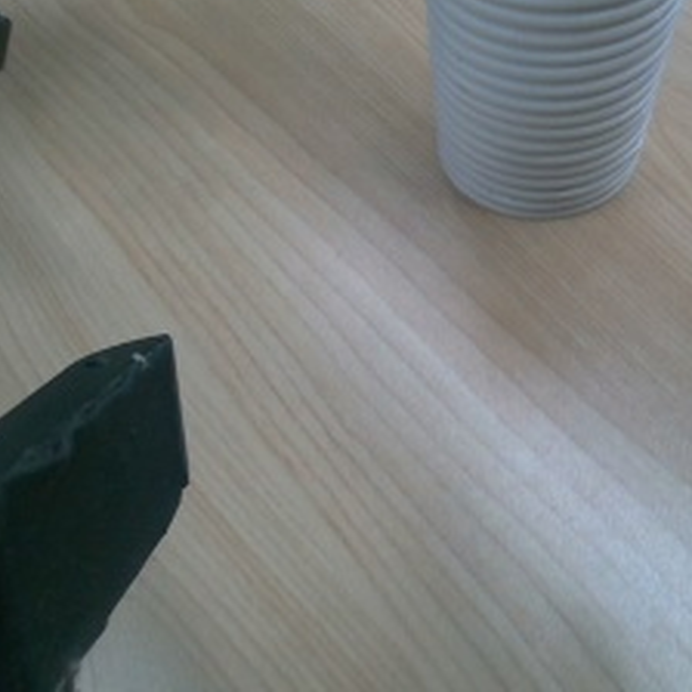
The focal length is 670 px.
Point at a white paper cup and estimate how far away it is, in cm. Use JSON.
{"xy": [551, 20], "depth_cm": 16.1}
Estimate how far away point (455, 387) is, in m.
0.198
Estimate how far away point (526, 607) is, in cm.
16.6
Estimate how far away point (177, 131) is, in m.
0.261
